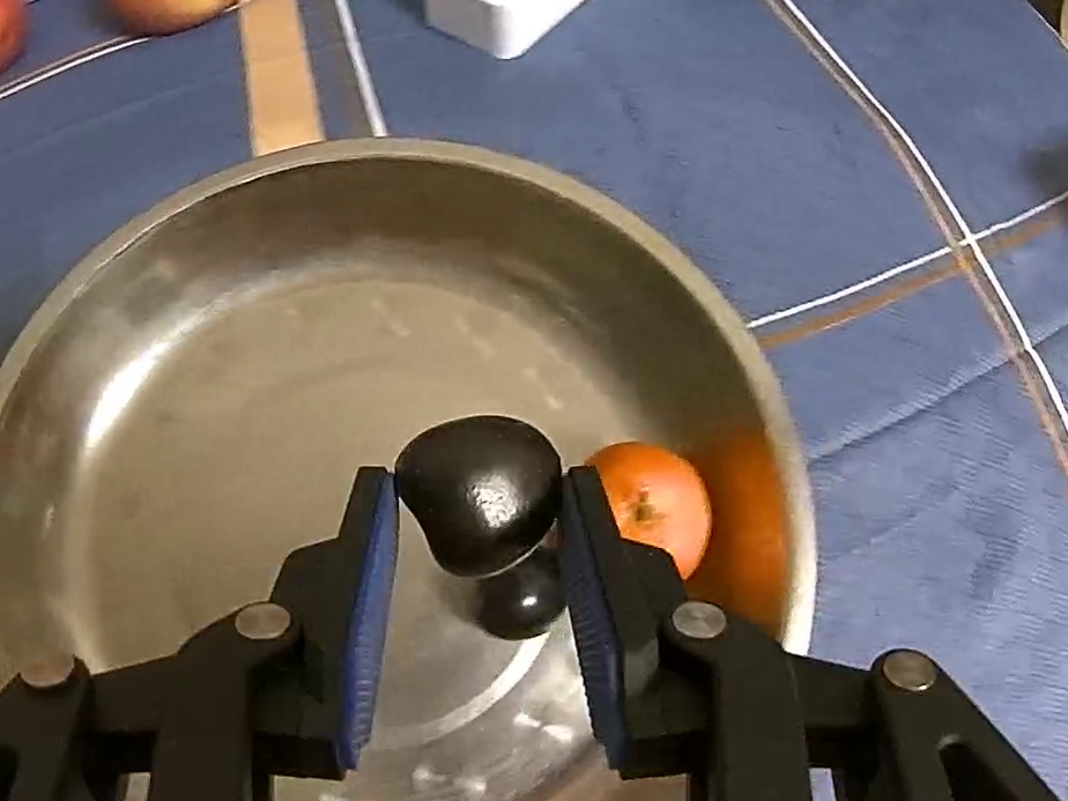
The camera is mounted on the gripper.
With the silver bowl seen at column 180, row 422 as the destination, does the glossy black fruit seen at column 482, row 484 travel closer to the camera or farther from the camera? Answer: farther
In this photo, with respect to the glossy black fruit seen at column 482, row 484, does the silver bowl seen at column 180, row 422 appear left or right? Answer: left
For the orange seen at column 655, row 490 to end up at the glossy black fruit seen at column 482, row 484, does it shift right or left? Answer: left
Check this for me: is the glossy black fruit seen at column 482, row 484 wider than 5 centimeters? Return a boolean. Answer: false
